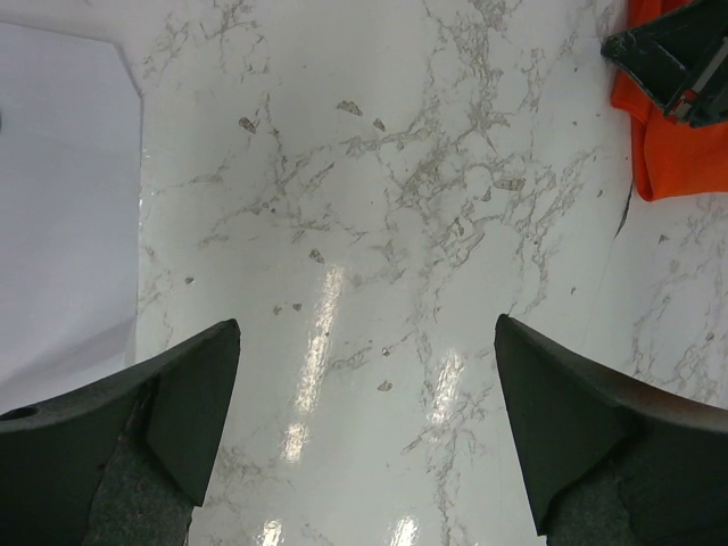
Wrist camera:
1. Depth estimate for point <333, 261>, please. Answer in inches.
11.1in
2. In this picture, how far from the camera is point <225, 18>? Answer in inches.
9.3in
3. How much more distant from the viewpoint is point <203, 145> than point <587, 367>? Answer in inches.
5.6in
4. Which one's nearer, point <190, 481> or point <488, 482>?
point <190, 481>
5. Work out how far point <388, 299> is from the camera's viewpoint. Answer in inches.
11.8in
